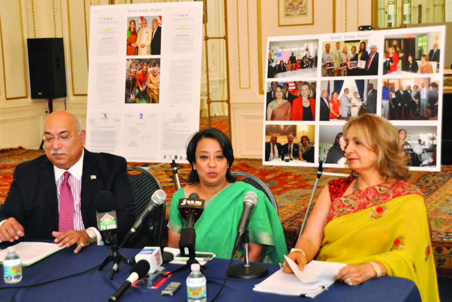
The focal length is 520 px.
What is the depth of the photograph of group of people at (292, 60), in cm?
353.7
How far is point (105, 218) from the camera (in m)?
1.745
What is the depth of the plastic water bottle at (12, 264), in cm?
185.3
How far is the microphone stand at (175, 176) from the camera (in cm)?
363.5
